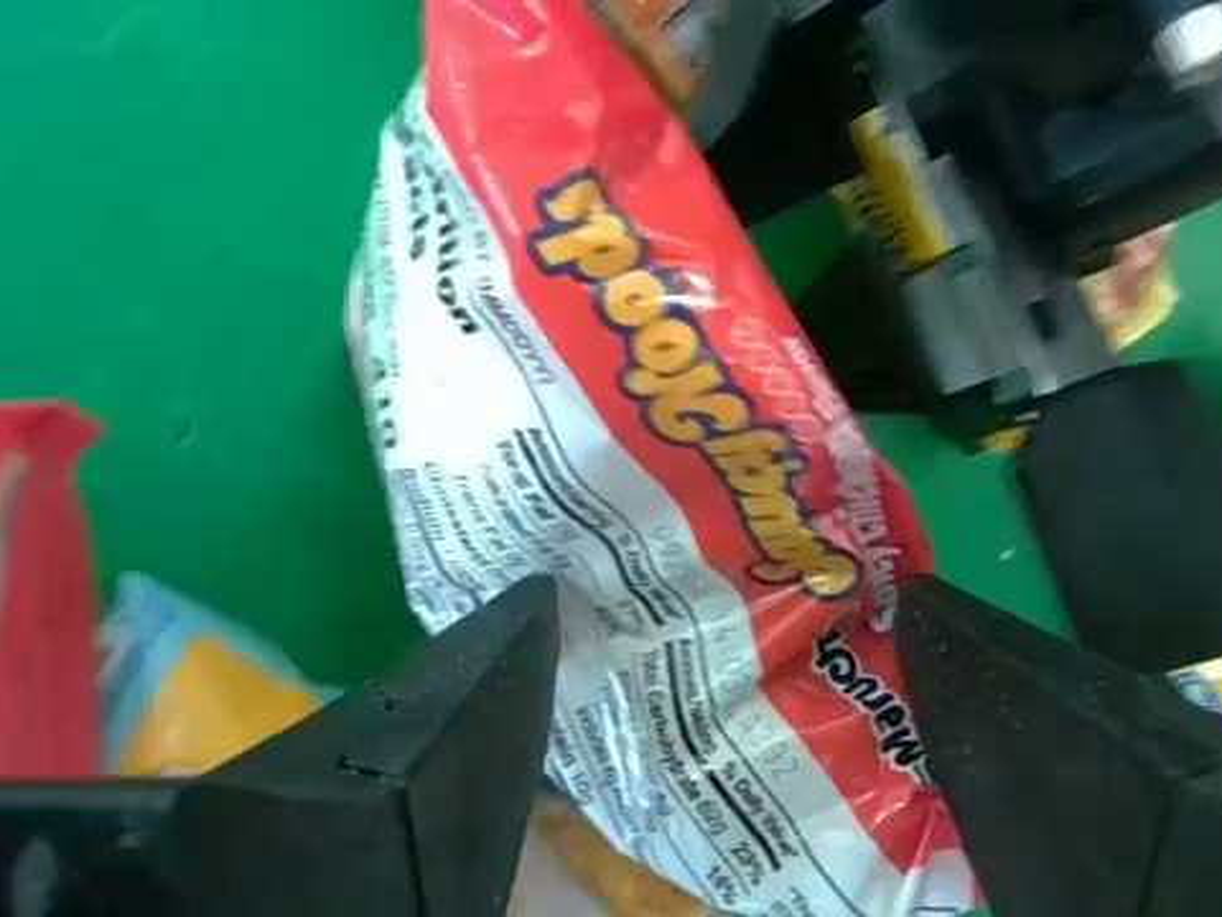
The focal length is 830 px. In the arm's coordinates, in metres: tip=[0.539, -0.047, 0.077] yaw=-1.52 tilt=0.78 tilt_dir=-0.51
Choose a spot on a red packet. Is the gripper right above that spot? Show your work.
Red packet: at (675, 536)
Going straight down, the gripper lands at: (712, 614)
Offset right in the image ~ -0.006 m
Offset up in the image ~ 0.010 m
Image right, in the arm's axes = (cos(yaw), sin(yaw)) = (cos(-1.52), sin(-1.52)) = (0.051, -0.999)
Image up, in the arm's axes = (-sin(yaw), cos(yaw)) = (0.999, 0.051)
Move = offset right * image right + offset up * image up = -0.006 * (0.051, -0.999) + 0.010 * (0.999, 0.051) = (0.010, 0.007) m
New position = tip + move = (0.539, -0.047) + (0.010, 0.007) = (0.549, -0.040) m
Length of the move = sqrt(0.010**2 + 0.007**2) = 0.012 m
Lined up (within 0.02 m)? 0.012 < 0.02, so yes
